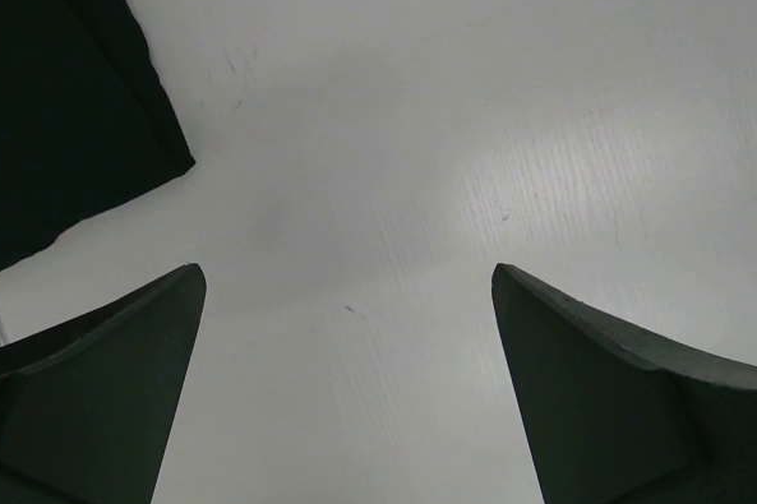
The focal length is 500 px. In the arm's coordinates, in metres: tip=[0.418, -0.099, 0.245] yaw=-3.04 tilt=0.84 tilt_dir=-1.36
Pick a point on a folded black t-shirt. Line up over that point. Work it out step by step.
Folded black t-shirt: pixel (42, 109)
Where the gripper would land: (386, 224)
Gap right in the image ~ -0.234 m
Gap up in the image ~ 0.081 m
Image right, in the arm's axes = (cos(yaw), sin(yaw)) = (cos(-3.04), sin(-3.04)) = (-0.995, -0.101)
Image up, in the arm's axes = (-sin(yaw), cos(yaw)) = (0.101, -0.995)
Move = gap right * image right + gap up * image up = -0.234 * (-0.995, -0.101) + 0.081 * (0.101, -0.995) = (0.241, -0.057) m
New position = tip + move = (0.418, -0.099) + (0.241, -0.057) = (0.659, -0.156) m
Length of the move = sqrt(0.241**2 + (-0.057)**2) = 0.248 m
Lined up to begin with (within 0.02 m)? 0.248 >= 0.02, so no
